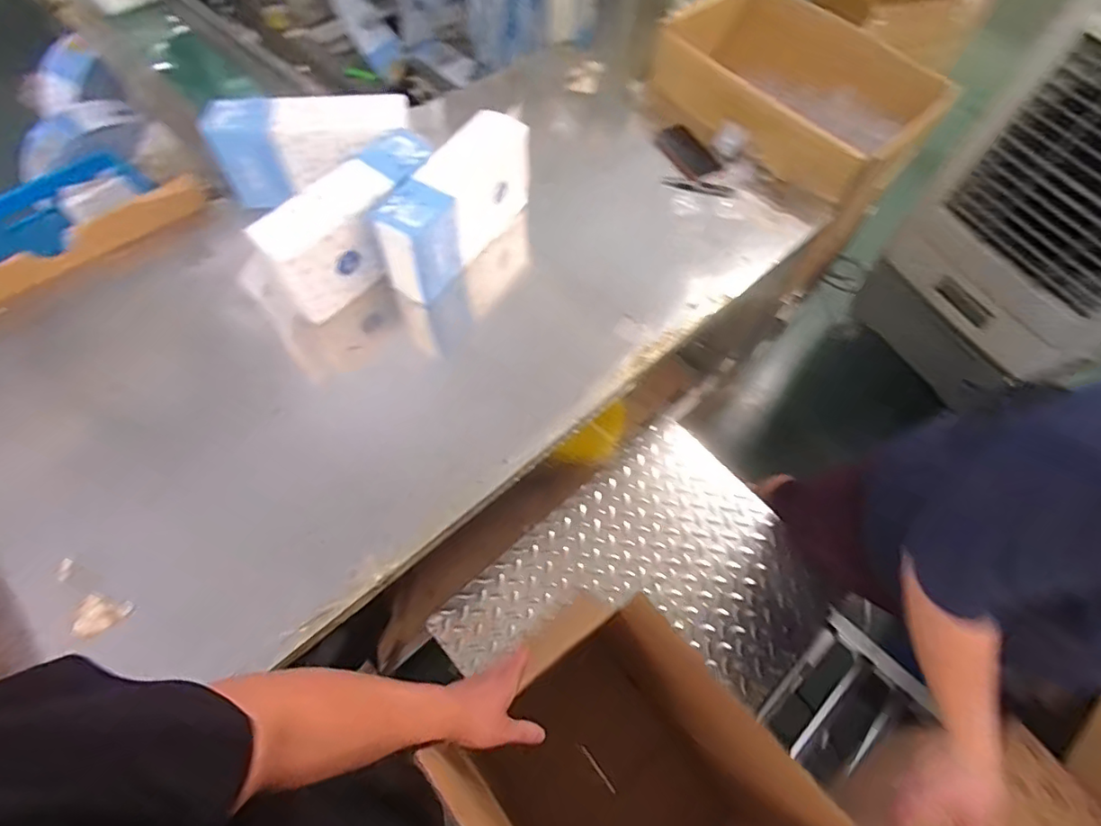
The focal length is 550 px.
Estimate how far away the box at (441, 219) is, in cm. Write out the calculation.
Edges: (385, 271), (529, 134)
Physical size: about 33.8 cm
Size in pixels = sqrt((529 - 385)^2 + (271 - 134)^2) = 199 px
Depth = focal length * physical size / size in pixels = 550 * 33.8 / 199 = 93.4 cm
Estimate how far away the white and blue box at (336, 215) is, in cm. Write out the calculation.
Edges: (267, 262), (433, 149)
Physical size: about 33.1 cm
Size in pixels = sqrt((433 - 267)^2 + (262 - 149)^2) = 201 px
Depth = focal length * physical size / size in pixels = 550 * 33.1 / 201 = 90.6 cm
